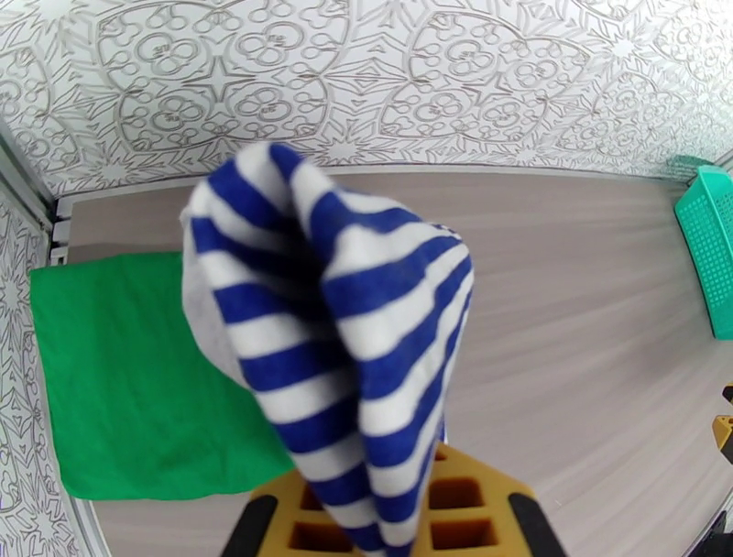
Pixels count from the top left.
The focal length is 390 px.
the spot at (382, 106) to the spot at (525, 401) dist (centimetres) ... 31.9
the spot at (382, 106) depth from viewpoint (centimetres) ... 32.4
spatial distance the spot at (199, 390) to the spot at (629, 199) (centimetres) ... 68.1
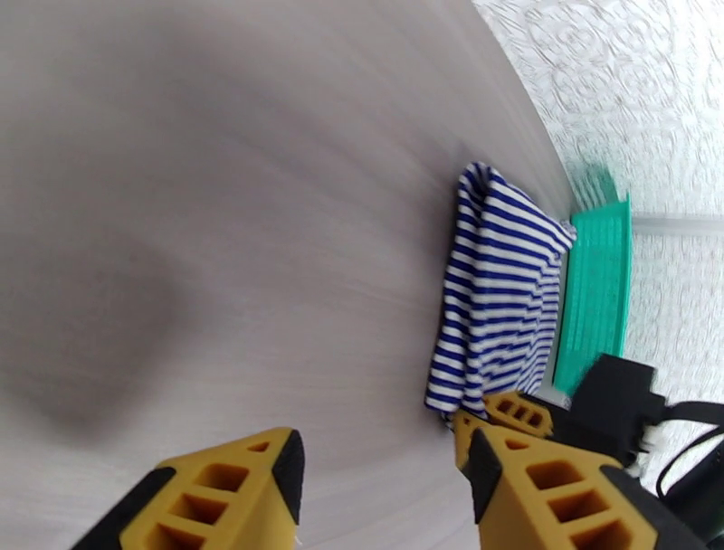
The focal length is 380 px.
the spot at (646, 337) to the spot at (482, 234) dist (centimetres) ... 65.2
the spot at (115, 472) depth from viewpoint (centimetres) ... 8.3
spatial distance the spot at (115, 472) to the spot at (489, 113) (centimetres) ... 34.4
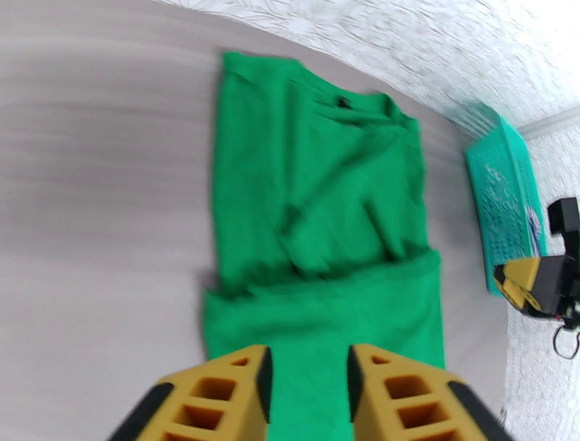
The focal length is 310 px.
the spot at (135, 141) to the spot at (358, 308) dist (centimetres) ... 22.9
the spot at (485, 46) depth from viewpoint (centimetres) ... 29.3
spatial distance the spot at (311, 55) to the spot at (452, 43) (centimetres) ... 18.5
